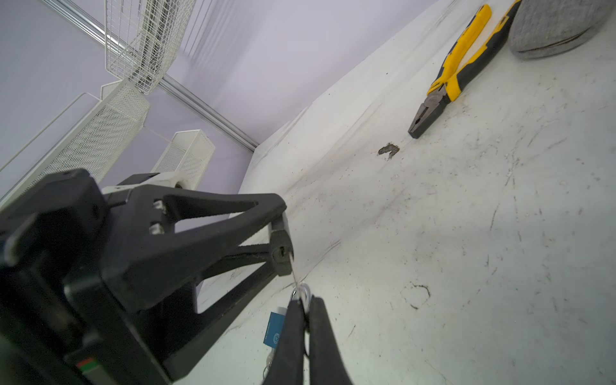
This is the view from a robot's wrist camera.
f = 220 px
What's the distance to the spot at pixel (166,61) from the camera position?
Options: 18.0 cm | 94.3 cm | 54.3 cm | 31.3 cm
54.3 cm

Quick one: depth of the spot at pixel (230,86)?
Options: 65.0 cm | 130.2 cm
65.0 cm

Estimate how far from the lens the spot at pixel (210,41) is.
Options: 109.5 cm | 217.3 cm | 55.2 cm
55.2 cm

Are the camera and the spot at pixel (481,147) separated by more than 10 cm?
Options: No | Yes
Yes

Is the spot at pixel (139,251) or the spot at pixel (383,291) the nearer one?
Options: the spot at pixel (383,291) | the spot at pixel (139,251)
the spot at pixel (139,251)

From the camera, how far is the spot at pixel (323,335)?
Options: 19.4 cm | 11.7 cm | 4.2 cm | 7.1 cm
7.1 cm

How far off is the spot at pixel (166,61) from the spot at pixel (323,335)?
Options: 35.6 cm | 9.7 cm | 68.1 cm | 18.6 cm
68.1 cm

